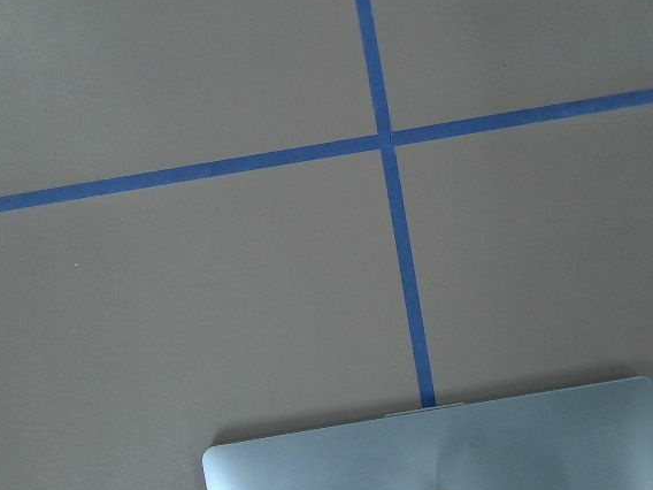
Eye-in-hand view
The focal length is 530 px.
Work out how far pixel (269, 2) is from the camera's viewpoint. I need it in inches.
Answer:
14.2 in.
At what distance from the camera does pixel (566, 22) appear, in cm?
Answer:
35.3 cm.
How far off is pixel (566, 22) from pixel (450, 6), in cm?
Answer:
7.9 cm.
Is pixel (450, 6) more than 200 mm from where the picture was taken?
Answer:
Yes.
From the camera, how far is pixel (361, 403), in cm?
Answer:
37.0 cm.
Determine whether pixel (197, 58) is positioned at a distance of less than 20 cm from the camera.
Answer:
No.
